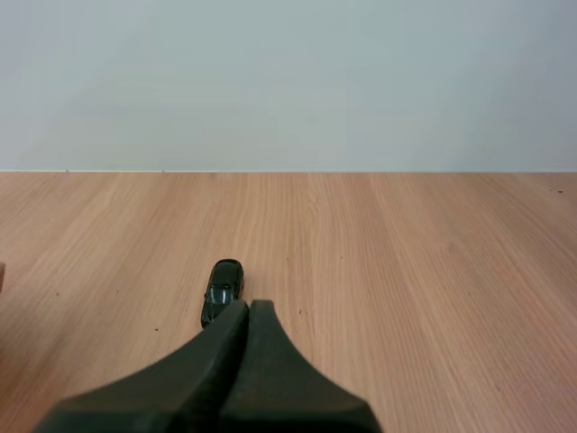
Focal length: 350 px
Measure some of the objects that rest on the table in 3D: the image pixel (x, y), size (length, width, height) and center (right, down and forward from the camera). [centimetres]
1. black toy car: [225, 284]; [5.7, 2.7, 2.2]; [-5.1, 6.5, 28.4] cm

